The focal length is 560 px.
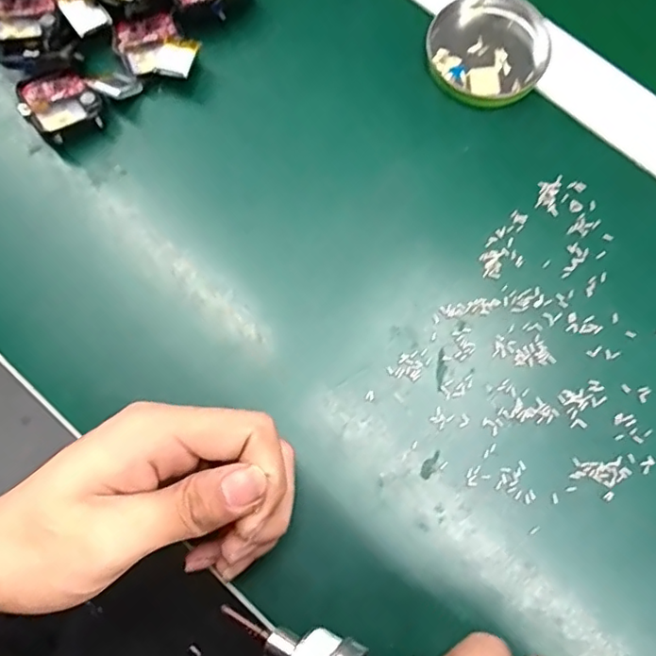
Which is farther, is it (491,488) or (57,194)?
(57,194)

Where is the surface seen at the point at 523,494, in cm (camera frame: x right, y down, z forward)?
(9.1, 7.8, 25.3)

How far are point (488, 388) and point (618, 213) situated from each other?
0.389ft

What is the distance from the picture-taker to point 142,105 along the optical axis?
324 millimetres

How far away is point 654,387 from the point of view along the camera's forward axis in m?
0.264

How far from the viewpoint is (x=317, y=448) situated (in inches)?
10.41

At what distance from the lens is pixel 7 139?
1.041 ft

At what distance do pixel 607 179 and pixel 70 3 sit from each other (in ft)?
0.986

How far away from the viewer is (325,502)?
257 millimetres

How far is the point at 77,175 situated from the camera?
0.313 metres

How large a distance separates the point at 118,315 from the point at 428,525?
183mm

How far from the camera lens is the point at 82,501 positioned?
0.612ft

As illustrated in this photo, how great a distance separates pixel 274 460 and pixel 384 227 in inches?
5.79

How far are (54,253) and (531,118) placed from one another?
0.264 m

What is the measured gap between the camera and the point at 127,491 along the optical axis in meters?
0.195

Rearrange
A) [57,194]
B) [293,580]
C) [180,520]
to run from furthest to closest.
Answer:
[57,194], [293,580], [180,520]

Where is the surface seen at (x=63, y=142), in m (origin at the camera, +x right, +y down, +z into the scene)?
(-0.138, -0.097, 0.309)

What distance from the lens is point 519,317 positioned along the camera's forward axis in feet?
0.908

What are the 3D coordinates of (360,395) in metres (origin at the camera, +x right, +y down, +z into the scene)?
(0.016, 0.033, 0.270)

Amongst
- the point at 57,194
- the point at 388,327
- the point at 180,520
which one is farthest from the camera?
the point at 57,194

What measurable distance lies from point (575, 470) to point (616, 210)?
0.456ft

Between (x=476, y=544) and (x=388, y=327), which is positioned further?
(x=388, y=327)
